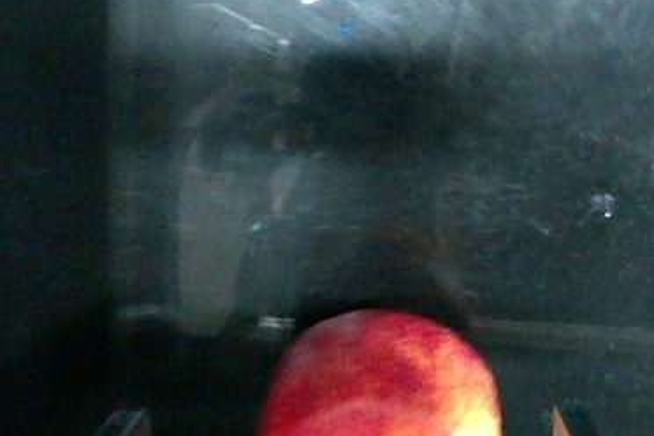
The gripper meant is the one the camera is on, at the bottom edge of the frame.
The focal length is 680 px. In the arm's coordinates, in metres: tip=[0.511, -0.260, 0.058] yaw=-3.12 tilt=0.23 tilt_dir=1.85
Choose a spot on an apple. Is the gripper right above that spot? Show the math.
Apple: at (380, 431)
Going straight down, the gripper lands at: (356, 383)
Offset right in the picture ≈ 0.006 m
Offset up in the picture ≈ -0.007 m
Picture right, in the arm's axes = (cos(yaw), sin(yaw)) = (cos(-3.12), sin(-3.12)) = (-1.000, -0.022)
Picture up, in the arm's axes = (-sin(yaw), cos(yaw)) = (0.022, -1.000)
Move = offset right × picture right + offset up × picture up = 0.006 × (-1.000, -0.022) + (-0.007) × (0.022, -1.000) = (-0.006, 0.007) m
Goal = tip + move = (0.511, -0.260) + (-0.006, 0.007) = (0.505, -0.253) m
Length of the move = √((-0.006)² + 0.007²) = 0.009 m
Lined up (within 0.02 m)? 0.009 < 0.02, so yes
